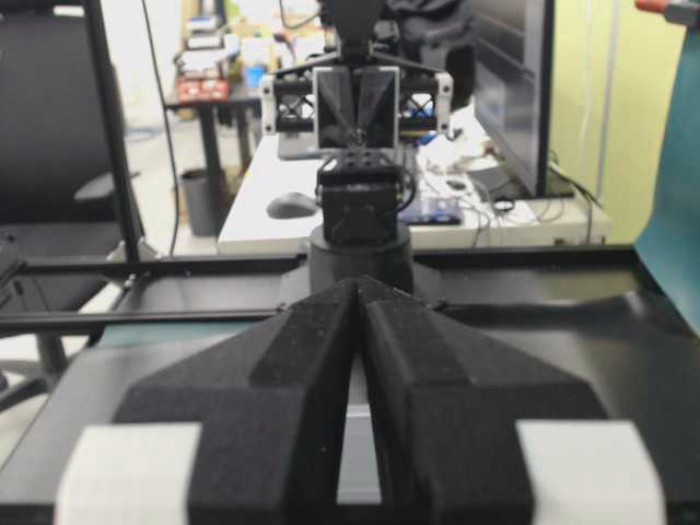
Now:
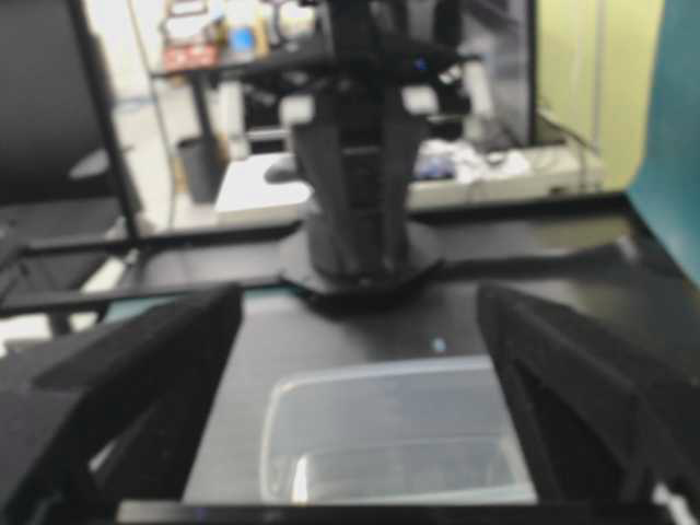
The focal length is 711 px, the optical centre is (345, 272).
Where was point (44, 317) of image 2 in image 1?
[34, 339]
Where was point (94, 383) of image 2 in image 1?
on the gripper
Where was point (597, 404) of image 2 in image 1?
on the gripper
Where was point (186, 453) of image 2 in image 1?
on the gripper
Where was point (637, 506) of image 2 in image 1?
on the gripper
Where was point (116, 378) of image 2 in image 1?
on the gripper
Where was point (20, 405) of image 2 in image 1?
on the gripper
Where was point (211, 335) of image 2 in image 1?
on the gripper
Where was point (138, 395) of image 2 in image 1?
on the gripper
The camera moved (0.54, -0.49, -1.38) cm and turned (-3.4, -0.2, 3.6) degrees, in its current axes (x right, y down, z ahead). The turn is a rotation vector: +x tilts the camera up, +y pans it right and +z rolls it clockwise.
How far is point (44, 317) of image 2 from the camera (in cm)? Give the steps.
In image 1: (34, 339)
Lens distortion: small
Without the rotation = (34, 339) rotated by (3.4, 0.2, -3.6) degrees = (42, 316)
Disparity in x = 42 − 44 = -2 px, too small to triangulate
Depth ≈ 87.5 cm
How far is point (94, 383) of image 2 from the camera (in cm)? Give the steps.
In image 1: it moves with the camera, so can't triangulate
Depth ≈ 8.9 cm
